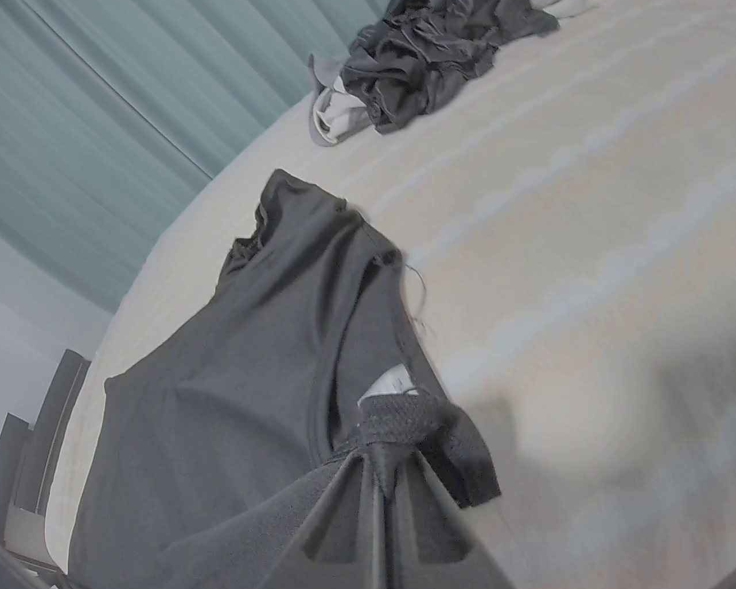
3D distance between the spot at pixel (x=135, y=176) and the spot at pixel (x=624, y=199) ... 2.089 m
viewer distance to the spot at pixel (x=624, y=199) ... 0.112 m
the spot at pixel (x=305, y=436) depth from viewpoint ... 0.146 m
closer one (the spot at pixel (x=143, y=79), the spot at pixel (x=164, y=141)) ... the spot at pixel (x=143, y=79)
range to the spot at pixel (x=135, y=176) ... 1.419 m
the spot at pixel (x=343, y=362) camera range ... 0.160 m
